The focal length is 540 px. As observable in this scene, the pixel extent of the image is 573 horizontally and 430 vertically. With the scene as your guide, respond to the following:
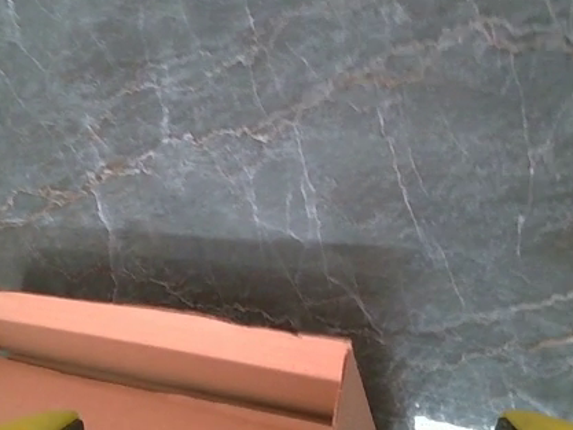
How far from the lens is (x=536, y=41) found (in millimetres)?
109

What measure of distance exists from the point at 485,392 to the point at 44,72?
0.153 m

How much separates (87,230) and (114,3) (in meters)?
0.069

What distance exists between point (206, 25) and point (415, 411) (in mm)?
113

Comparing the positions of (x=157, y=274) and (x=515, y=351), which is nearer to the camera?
(x=515, y=351)

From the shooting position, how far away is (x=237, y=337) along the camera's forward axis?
133 mm

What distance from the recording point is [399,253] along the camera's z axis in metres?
0.131

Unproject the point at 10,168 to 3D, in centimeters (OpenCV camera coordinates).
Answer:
(-9.2, -1.6, 17.9)

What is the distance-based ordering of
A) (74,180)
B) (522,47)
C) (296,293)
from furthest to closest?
(74,180) > (296,293) > (522,47)

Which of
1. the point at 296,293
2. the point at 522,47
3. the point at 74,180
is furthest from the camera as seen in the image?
the point at 74,180

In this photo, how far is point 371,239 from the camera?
0.436 ft

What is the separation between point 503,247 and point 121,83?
0.110 metres

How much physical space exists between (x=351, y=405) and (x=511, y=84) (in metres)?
0.078

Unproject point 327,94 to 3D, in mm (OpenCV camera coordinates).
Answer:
(10, -29, 129)

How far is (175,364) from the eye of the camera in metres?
0.155

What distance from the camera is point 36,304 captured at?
0.162 meters

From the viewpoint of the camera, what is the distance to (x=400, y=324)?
0.135 meters

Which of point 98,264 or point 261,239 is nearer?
point 261,239

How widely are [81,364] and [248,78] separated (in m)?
0.112

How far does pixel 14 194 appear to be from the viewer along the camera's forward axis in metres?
0.181

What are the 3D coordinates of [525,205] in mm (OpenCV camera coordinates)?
(52, -2, 116)

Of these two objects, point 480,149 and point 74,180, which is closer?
point 480,149

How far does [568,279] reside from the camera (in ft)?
0.381
